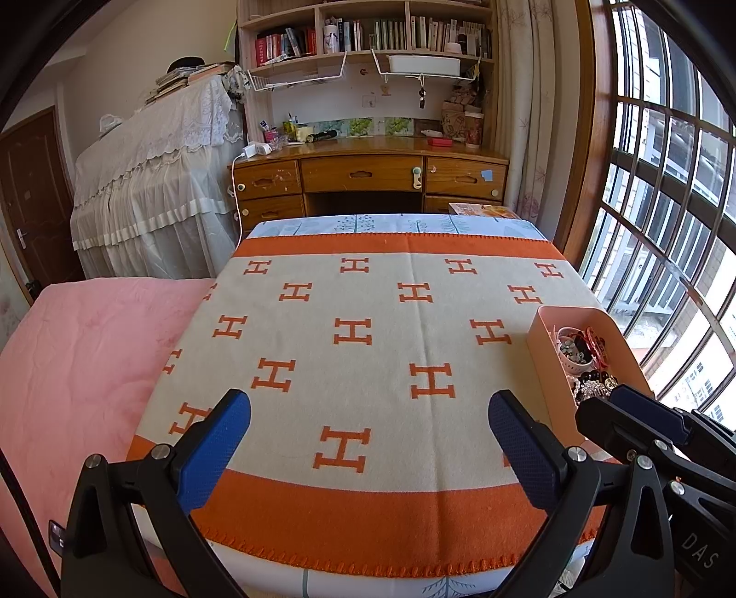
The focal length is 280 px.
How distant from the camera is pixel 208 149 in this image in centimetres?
101.4

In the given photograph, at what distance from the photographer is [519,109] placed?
2.396 ft

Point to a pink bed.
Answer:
(83, 367)

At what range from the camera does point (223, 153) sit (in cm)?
108.6

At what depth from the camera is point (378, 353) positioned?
32.2 centimetres

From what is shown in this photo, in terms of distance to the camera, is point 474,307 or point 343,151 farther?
point 343,151

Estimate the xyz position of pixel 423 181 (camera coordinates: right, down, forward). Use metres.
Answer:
(0.225, -0.514, 1.017)

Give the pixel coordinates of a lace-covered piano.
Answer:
(152, 184)

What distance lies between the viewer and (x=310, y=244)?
1.723ft

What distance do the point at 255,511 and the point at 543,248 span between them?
2.061 ft

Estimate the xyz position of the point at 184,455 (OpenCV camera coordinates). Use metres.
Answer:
(-0.054, 0.042, 0.063)

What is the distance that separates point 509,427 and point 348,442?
18.5cm

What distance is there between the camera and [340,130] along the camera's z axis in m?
1.35

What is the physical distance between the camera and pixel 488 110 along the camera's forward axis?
1.01 m

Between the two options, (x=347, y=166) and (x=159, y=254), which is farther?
(x=159, y=254)

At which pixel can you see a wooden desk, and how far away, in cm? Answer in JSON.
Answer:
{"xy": [368, 173], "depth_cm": 102.2}

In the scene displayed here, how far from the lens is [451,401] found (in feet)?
0.88

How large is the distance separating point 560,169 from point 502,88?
43.1 centimetres

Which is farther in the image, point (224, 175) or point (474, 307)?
point (224, 175)

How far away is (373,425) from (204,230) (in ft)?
4.12
